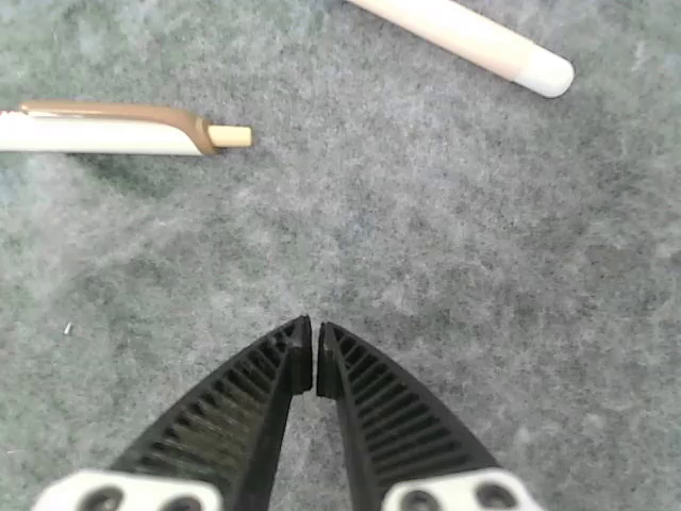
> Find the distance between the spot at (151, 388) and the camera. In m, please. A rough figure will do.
0.16 meters
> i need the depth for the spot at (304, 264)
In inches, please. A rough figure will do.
6 inches
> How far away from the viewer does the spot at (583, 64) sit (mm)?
165 millimeters
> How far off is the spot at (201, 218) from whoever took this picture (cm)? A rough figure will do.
16 centimeters
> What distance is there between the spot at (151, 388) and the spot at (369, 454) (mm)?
97 millimeters
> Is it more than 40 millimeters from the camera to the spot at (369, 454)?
Yes
